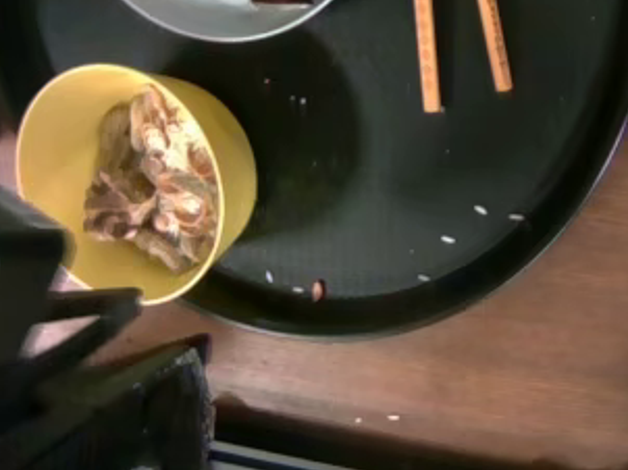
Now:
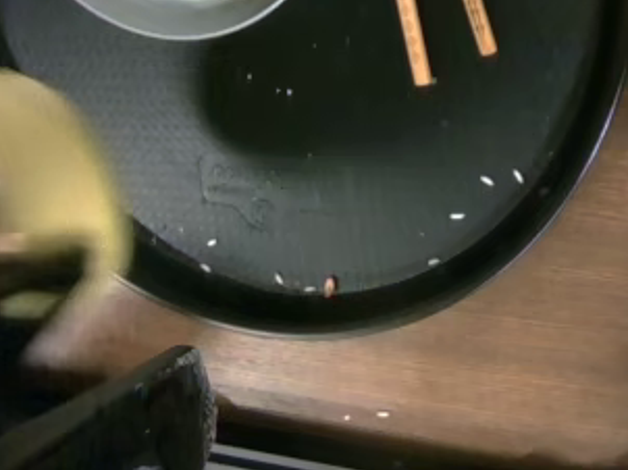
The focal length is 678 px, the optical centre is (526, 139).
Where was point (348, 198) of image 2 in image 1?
[364, 202]
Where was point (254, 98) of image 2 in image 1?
[276, 104]
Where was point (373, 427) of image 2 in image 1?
[383, 430]
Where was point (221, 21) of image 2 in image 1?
[247, 28]
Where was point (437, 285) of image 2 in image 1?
[449, 289]
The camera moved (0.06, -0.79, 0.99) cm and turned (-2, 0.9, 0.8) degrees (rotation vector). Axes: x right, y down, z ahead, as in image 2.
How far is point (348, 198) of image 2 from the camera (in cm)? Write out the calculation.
In image 1: (364, 202)
Lens distortion: small
Without the rotation = (364, 202) rotated by (2, -0.9, -0.8) degrees = (354, 181)
Parallax in y = 181 - 198 = -17 px
Pixels from centre = 181 - 139 = 42 px
Depth = (focal length * move down - pixels from centre * move ahead) / parallax = (678 * (-0.79) - 42 * 0.99) / (-17) = (-535.62 - 41.58) / (-17) = -577.2 / (-17) = 34.0 cm
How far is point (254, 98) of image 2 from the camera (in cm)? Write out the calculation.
In image 1: (276, 104)
Lens distortion: small
Without the rotation = (276, 104) rotated by (2, -0.9, -0.8) degrees = (263, 84)
Parallax in y = 84 - 98 = -14 px
Pixels from centre = 84 - 139 = -55 px
Depth = (focal length * move down - pixels from centre * move ahead) / parallax = (678 * (-0.79) - (-55) * 0.99) / (-14) = (-535.62 - (-54.45)) / (-14) = -481.17 / (-14) = 34.4 cm
